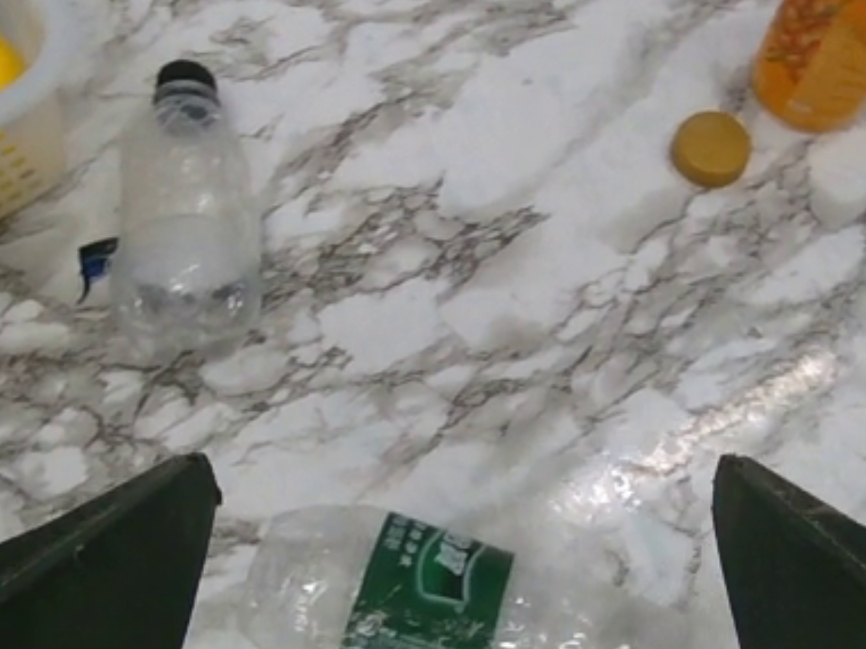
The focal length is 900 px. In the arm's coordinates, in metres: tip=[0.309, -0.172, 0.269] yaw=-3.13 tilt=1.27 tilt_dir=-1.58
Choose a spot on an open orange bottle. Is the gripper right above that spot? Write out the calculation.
Open orange bottle: pixel (835, 23)
Where the gripper would land: (449, 618)
Error right in the picture ≈ 0.174 m
Error up in the picture ≈ 0.264 m
Picture right, in the arm's axes = (cos(yaw), sin(yaw)) = (cos(-3.13), sin(-3.13)) = (-1.000, -0.012)
Picture up, in the arm's axes = (-sin(yaw), cos(yaw)) = (0.012, -1.000)
Move = error right * picture right + error up * picture up = 0.174 * (-1.000, -0.012) + 0.264 * (0.012, -1.000) = (-0.171, -0.266) m
Target = tip + move = (0.309, -0.172) + (-0.171, -0.266) = (0.138, -0.438) m
Distance to move = sqrt((-0.171)^2 + (-0.266)^2) = 0.316 m
Lined up (within 0.02 m)? 0.316 >= 0.02, so no
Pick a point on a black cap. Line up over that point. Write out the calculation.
Black cap: pixel (186, 87)
Where the gripper would land: (449, 618)
Error right in the picture ≈ -0.131 m
Error up in the picture ≈ 0.250 m
Picture right, in the arm's axes = (cos(yaw), sin(yaw)) = (cos(-3.13), sin(-3.13)) = (-1.000, -0.012)
Picture up, in the arm's axes = (-sin(yaw), cos(yaw)) = (0.012, -1.000)
Move = error right * picture right + error up * picture up = -0.131 * (-1.000, -0.012) + 0.250 * (0.012, -1.000) = (0.134, -0.248) m
Target = tip + move = (0.309, -0.172) + (0.134, -0.248) = (0.443, -0.420) m
Distance to move = sqrt(0.134^2 + (-0.248)^2) = 0.282 m
Lined up before moving (within 0.02 m)? 0.282 >= 0.02, so no
